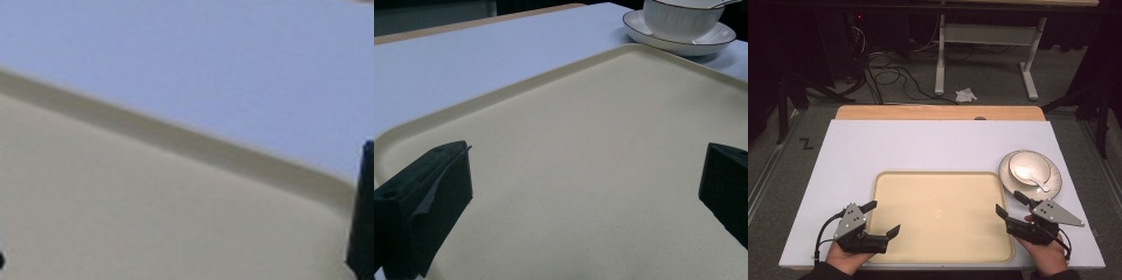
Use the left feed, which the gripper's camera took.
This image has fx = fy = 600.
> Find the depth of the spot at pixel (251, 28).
~16.0 inches
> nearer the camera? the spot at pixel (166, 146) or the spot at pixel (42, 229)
The spot at pixel (42, 229)
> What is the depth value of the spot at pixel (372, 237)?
~3.9 inches
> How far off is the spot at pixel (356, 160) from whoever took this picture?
~11.2 inches
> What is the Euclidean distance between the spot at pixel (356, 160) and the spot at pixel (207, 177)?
~2.8 inches
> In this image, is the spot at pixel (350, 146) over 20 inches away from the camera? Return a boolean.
False
